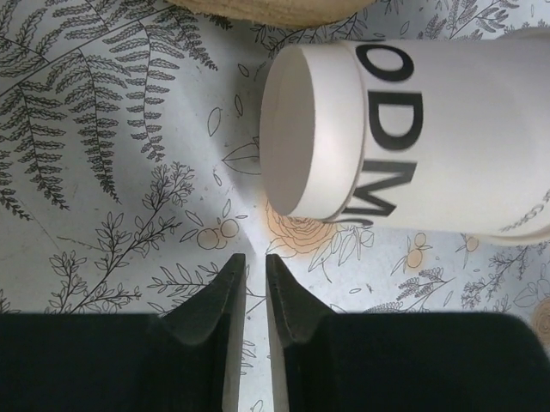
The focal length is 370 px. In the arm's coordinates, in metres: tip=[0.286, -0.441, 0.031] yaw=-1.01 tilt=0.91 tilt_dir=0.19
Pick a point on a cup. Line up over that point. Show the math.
Cup: at (446, 137)
Where the gripper would land: (241, 250)
Gap right in the picture ≈ 0.038 m
Gap up in the picture ≈ 0.042 m
Picture right, in the arm's axes = (cos(yaw), sin(yaw)) = (cos(-1.01), sin(-1.01)) = (0.532, -0.847)
Picture up, in the arm's axes = (-sin(yaw), cos(yaw)) = (0.847, 0.532)
Move = gap right × picture right + gap up × picture up = 0.038 × (0.532, -0.847) + 0.042 × (0.847, 0.532) = (0.056, -0.010) m
New position = tip + move = (0.286, -0.441) + (0.056, -0.010) = (0.342, -0.451) m
Length of the move = √(0.056² + (-0.010)²) = 0.057 m
Lined up before the move (within 0.02 m)? 0.057 ≥ 0.02, so no
